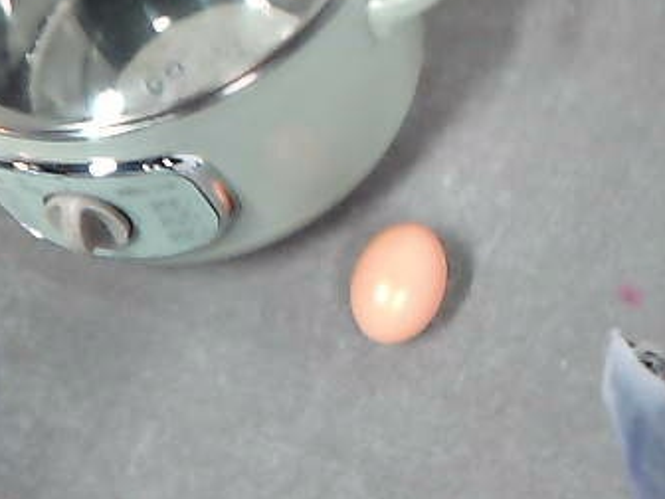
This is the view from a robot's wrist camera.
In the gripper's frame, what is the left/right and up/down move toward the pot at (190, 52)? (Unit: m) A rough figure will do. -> Go 0.07m left and 0.04m down.
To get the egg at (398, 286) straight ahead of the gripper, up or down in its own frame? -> It's down in the gripper's frame.
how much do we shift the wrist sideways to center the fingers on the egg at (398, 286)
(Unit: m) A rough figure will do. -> About 0.04m right.
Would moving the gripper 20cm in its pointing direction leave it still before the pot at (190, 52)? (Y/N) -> Y
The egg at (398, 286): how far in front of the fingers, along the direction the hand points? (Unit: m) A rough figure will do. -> 0.24m along the approach axis.
